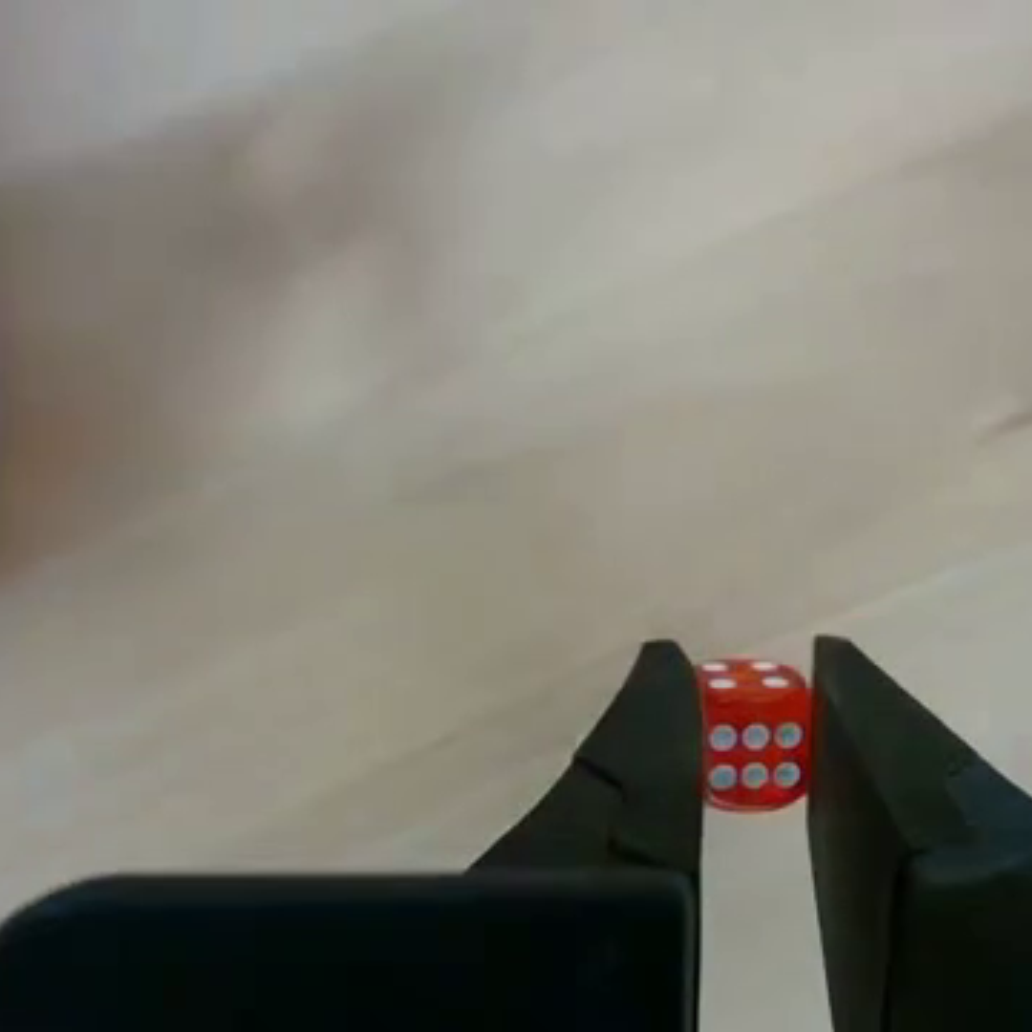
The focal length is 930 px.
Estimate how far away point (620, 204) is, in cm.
14.3
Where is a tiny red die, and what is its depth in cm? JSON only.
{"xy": [755, 735], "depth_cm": 9.1}
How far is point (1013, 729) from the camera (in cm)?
16.4
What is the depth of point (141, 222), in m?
0.129
